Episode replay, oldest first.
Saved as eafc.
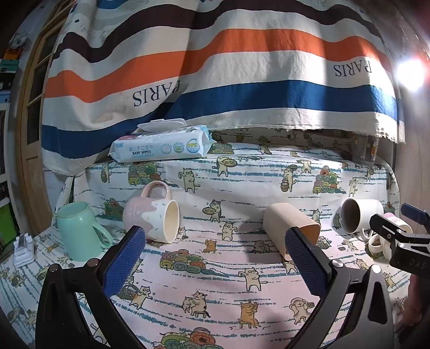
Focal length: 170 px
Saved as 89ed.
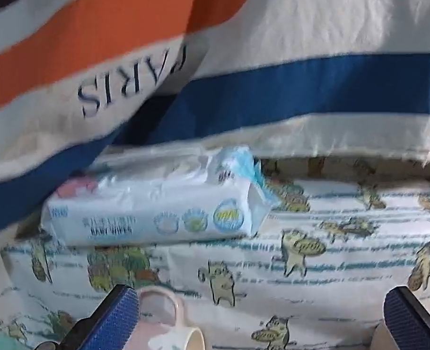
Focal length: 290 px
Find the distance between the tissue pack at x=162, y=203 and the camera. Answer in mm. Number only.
226
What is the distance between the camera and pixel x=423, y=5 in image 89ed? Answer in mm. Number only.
195
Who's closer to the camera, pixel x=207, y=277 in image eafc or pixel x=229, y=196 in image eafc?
pixel x=207, y=277 in image eafc
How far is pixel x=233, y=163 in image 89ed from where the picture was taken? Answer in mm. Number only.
257
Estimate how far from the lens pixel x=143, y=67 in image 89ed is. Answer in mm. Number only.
258
